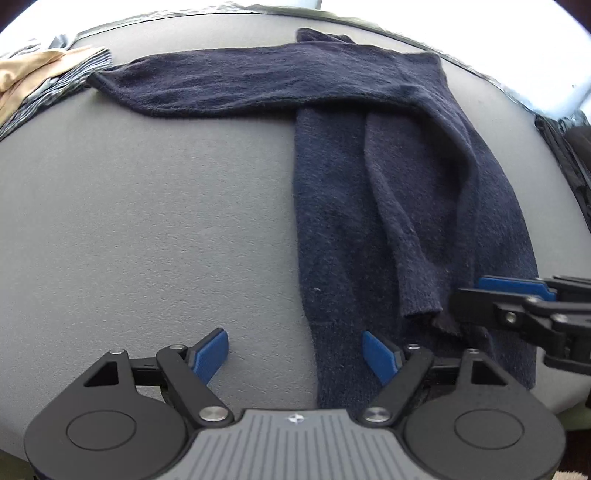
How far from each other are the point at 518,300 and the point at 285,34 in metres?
0.494

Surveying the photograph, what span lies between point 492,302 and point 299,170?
0.508 feet

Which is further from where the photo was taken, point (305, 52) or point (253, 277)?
point (305, 52)

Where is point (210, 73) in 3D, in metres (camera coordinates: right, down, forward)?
(-0.099, -0.229, 0.253)

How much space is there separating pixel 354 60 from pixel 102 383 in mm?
391

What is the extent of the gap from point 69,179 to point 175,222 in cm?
13.6

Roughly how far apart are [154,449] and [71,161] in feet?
0.928

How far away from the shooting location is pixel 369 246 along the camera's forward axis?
174 millimetres

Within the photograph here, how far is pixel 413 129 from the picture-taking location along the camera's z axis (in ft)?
0.744

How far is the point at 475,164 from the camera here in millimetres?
175

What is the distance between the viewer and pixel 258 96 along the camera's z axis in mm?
230

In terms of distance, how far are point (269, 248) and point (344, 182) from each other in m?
0.076

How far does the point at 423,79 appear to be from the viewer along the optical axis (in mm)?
270

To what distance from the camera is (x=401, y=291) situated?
0.498 ft

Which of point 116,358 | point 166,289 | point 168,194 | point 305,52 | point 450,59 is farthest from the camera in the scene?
point 450,59

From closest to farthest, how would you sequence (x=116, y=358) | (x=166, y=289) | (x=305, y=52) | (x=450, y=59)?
(x=116, y=358)
(x=166, y=289)
(x=305, y=52)
(x=450, y=59)

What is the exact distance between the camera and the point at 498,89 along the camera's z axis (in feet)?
1.540

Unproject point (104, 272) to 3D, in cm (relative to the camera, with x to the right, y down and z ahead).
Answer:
(-13.5, 0.3, 16.3)

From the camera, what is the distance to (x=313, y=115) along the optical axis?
223mm

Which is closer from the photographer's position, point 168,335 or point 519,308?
point 519,308

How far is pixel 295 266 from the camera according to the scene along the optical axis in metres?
0.187

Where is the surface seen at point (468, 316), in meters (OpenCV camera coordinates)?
(0.096, 0.026, 0.128)

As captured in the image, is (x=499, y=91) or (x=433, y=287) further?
(x=499, y=91)
